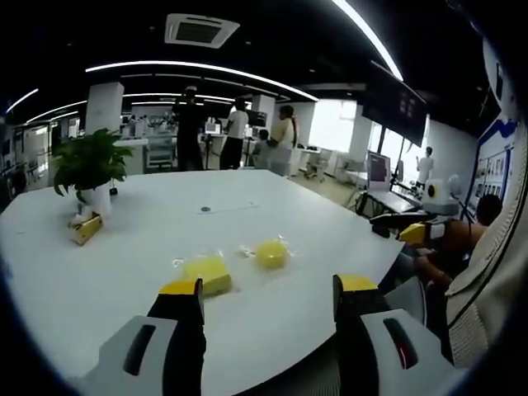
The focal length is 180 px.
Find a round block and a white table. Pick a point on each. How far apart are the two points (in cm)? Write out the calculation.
Round block: at (271, 253), depth ≈ 43.6 cm
White table: at (124, 248), depth ≈ 35.9 cm
Offset in the image plane ≈ 42.1 cm
Depth offset = 43.6 - 35.9 = 7.7 cm
Straight-line distance = √(offset in the image plane² + depth offset²) = √(42.1² + 7.7²) = 42.8 cm
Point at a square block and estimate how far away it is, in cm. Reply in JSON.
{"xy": [207, 271], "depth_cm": 33.4}
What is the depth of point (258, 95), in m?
6.021
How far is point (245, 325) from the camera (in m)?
0.266
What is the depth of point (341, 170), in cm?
470.4
